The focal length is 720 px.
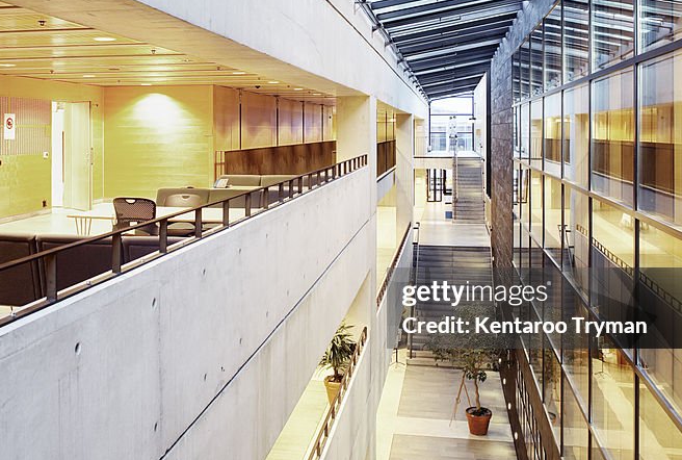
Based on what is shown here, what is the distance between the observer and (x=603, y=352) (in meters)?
7.63

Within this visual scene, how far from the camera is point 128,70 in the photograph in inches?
394

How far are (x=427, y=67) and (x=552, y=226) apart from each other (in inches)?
490

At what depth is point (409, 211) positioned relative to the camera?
2509cm

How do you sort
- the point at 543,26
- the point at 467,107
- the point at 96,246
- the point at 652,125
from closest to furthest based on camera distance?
1. the point at 96,246
2. the point at 652,125
3. the point at 543,26
4. the point at 467,107

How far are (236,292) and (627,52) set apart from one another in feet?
13.1

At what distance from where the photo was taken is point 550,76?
1100 cm

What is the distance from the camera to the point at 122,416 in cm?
357

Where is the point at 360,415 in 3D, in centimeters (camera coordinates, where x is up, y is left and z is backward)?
(-320, -31, -1276)

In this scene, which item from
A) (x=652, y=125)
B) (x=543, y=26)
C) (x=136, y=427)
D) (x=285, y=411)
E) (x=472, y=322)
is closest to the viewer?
(x=136, y=427)

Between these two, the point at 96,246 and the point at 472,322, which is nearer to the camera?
the point at 96,246

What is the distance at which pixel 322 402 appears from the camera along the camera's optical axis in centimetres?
1193

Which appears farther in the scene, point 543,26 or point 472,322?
point 472,322

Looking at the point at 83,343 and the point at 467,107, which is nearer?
the point at 83,343

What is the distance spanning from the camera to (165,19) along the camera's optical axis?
13.0 ft

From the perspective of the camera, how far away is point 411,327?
2202 cm

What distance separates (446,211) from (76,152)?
88.8ft

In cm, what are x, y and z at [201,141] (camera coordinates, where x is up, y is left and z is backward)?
(173, 273, -1384)

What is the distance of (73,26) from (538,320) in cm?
949

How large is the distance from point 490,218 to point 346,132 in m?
13.9

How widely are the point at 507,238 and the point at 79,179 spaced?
9815 millimetres

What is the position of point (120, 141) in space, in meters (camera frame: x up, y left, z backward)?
(1.77, 4.40, -14.04)

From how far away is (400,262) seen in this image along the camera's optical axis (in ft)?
67.0
